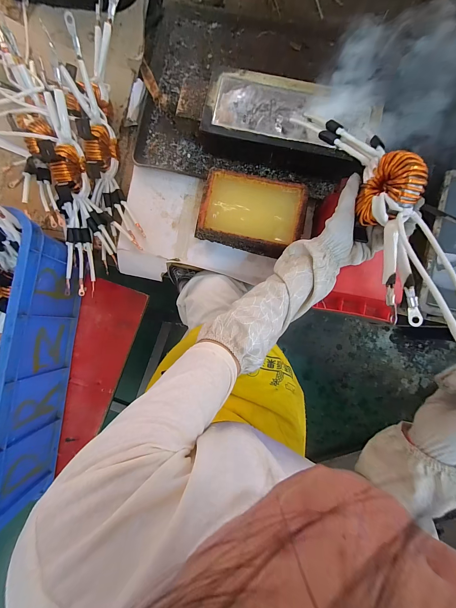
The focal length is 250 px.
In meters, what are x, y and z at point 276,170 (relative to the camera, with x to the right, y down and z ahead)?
(0.108, -0.294, 0.560)

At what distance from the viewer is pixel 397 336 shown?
131.1cm

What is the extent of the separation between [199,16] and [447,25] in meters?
0.510

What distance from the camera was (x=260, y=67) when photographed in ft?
1.906

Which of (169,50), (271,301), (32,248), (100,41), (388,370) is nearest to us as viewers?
(271,301)

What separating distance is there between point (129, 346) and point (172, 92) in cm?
60.1

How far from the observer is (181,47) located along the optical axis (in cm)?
58.5

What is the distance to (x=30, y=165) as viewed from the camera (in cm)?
51.6

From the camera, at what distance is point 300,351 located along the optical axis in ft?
4.451

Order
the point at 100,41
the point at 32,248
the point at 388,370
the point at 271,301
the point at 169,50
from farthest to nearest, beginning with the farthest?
the point at 388,370 → the point at 169,50 → the point at 100,41 → the point at 32,248 → the point at 271,301

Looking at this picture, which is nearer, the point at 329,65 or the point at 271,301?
the point at 271,301

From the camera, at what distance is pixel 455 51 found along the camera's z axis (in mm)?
463

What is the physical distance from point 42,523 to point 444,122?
2.611ft

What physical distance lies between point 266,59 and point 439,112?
1.253 feet

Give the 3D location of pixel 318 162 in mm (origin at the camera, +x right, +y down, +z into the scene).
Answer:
(197, -306, 550)

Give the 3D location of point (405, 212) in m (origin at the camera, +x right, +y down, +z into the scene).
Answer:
(0.229, -0.118, 0.327)

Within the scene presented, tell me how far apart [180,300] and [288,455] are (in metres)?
0.352

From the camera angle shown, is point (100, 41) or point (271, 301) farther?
point (100, 41)

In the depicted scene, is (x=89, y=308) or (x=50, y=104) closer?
(x=50, y=104)

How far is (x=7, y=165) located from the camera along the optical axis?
59.1 cm

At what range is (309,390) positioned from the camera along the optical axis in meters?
1.349

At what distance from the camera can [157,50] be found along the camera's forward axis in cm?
58.2

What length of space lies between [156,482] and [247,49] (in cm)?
83.1
